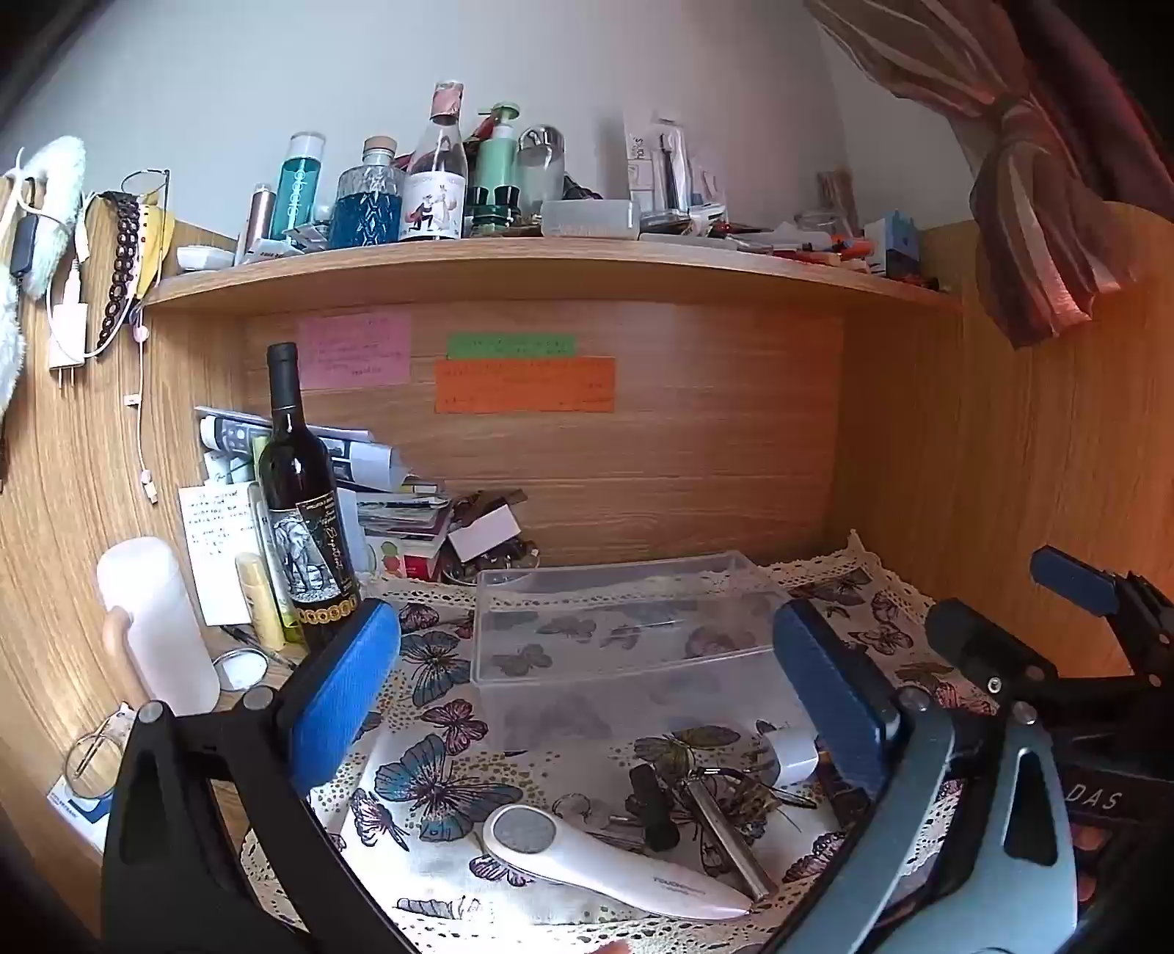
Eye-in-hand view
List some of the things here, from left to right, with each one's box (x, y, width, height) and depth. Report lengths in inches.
- dark wine bottle: [257, 343, 103, 307]; 12.0 in
- blue glass bottle: [269, 132, 56, 109]; 11.9 in
- white plastic cap: [285, 131, 41, 30]; 11.4 in
- blue glass bottle: [328, 136, 75, 113]; 10.5 in
- clear liquor bottle: [399, 82, 68, 159]; 10.5 in
- orange sticky note: [435, 357, 180, 56]; 19.6 in
- clear plastic box: [472, 552, 342, 199]; 15.3 in
- black plastic part: [629, 763, 51, 89]; 7.5 in
- white plastic cap: [762, 728, 56, 59]; 8.5 in

